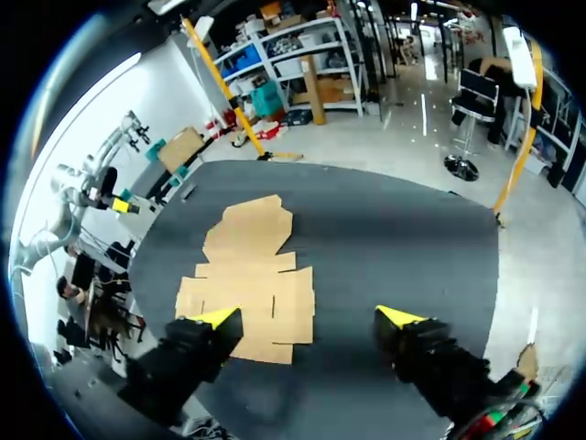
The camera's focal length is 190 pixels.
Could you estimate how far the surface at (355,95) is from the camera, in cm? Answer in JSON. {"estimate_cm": 187.5}
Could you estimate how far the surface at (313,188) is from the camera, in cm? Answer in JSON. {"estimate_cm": 48.3}
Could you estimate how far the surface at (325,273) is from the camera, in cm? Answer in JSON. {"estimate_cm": 35.4}
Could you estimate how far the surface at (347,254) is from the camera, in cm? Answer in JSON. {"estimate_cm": 36.2}
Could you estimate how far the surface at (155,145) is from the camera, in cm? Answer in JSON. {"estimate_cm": 153.8}
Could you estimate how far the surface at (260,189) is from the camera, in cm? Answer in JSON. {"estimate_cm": 54.8}
